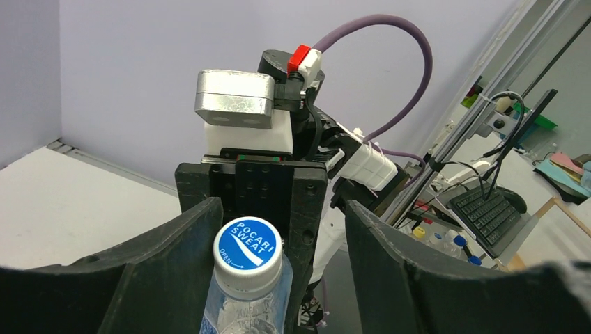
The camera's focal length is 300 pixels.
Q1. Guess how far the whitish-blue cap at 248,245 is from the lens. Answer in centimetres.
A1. Looks like 12.7 cm.

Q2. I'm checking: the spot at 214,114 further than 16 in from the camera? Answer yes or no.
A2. No

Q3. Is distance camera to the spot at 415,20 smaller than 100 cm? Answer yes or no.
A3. Yes

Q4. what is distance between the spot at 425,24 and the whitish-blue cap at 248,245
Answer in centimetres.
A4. It's about 76.7 cm.

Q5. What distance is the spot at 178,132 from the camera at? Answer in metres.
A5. That's 0.875 m.

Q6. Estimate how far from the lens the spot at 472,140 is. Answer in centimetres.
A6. The depth is 76.1 cm.

